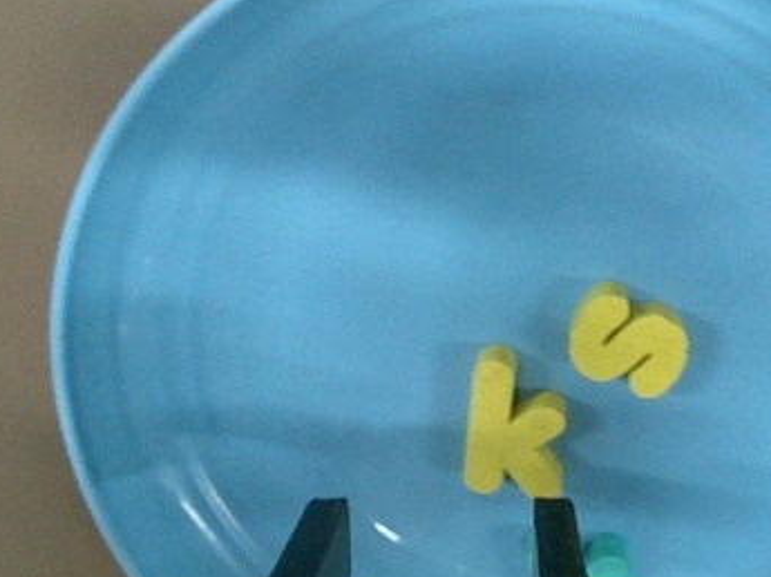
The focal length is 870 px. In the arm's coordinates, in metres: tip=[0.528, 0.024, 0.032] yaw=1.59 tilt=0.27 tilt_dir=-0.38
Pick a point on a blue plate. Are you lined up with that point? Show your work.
Blue plate: at (477, 108)
Spot straight below the gripper: (457, 462)
Gap right in the picture ~ 0.004 m
Gap up in the picture ~ 0.076 m
Picture right, in the arm's axes = (cos(yaw), sin(yaw)) = (cos(1.59), sin(1.59)) = (-0.019, 1.000)
Picture up, in the arm's axes = (-sin(yaw), cos(yaw)) = (-1.000, -0.019)
Move = gap right * picture right + gap up * picture up = 0.004 * (-0.019, 1.000) + 0.076 * (-1.000, -0.019) = (-0.076, 0.003) m
Goal = tip + move = (0.528, 0.024) + (-0.076, 0.003) = (0.452, 0.027) m
Distance to move = sqrt((-0.076)**2 + 0.003**2) = 0.076 m
Lined up (within 0.02 m)? 0.076 >= 0.02, so no
